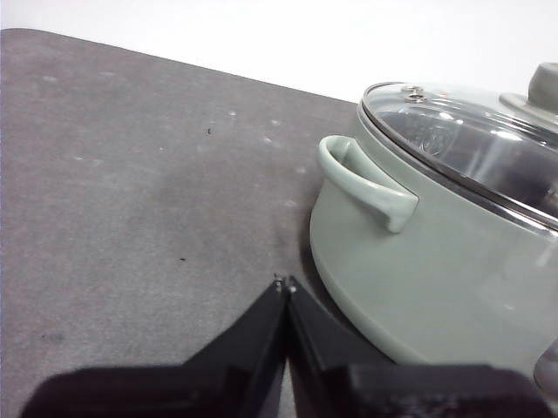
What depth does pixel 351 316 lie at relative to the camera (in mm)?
271

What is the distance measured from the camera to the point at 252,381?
75 millimetres

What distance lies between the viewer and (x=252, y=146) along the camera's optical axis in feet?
1.637

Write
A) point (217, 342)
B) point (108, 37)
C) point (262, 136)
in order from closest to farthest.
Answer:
point (217, 342) → point (262, 136) → point (108, 37)

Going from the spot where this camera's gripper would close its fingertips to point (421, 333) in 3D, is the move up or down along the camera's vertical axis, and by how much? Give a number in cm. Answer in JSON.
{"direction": "down", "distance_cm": 4.6}

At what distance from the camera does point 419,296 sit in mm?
228

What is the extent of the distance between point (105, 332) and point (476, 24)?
0.784m

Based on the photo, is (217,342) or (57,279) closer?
(217,342)

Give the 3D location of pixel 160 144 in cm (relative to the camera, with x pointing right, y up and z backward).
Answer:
(-13.9, 7.2, -44.1)

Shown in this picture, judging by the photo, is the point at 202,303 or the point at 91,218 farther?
the point at 91,218

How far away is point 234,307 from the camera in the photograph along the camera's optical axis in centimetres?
27.3

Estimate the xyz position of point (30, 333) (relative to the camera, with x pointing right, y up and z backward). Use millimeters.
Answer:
(-143, -69, -223)

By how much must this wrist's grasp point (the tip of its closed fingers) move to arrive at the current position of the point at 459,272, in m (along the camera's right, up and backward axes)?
(0.093, -0.006, -0.079)

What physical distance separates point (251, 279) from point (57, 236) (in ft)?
0.473

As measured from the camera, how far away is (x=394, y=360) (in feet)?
0.818

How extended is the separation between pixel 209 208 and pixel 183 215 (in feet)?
0.088

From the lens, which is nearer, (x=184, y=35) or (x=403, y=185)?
(x=403, y=185)

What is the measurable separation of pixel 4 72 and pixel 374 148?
49.7 centimetres

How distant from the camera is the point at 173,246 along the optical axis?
310mm

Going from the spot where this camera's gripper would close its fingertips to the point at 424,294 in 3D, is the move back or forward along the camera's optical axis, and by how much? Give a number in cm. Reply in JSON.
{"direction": "forward", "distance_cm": 9.3}

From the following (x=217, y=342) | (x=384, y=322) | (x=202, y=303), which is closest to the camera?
(x=217, y=342)

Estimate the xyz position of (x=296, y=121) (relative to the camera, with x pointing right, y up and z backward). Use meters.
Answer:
(0.016, 0.137, -0.613)

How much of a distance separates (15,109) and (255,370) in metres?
0.470

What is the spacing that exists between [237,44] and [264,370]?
719mm

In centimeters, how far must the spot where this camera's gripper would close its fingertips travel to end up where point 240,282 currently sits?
16.8

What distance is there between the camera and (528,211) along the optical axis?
0.190m

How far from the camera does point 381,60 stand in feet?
2.469
